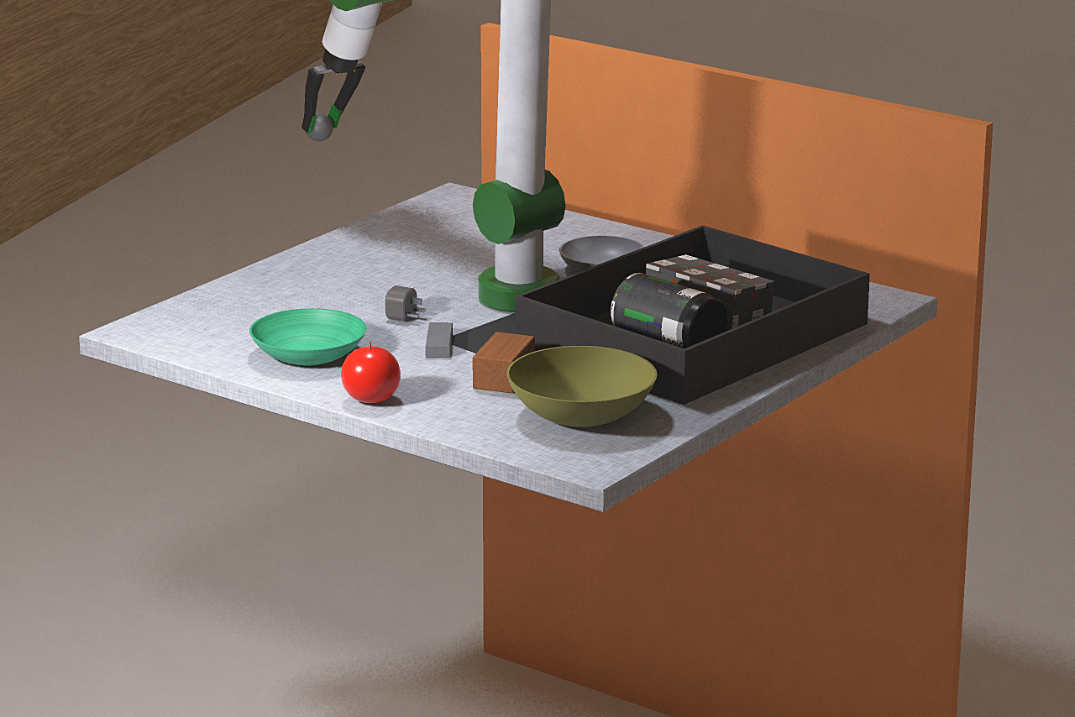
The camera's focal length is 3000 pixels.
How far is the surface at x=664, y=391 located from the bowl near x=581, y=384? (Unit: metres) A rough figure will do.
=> 0.1
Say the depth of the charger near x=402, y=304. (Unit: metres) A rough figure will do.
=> 4.2
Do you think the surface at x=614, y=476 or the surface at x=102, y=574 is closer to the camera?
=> surface at x=614, y=476
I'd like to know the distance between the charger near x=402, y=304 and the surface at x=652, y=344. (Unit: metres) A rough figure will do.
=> 0.4
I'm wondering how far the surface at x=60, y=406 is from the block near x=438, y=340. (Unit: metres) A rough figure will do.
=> 2.3
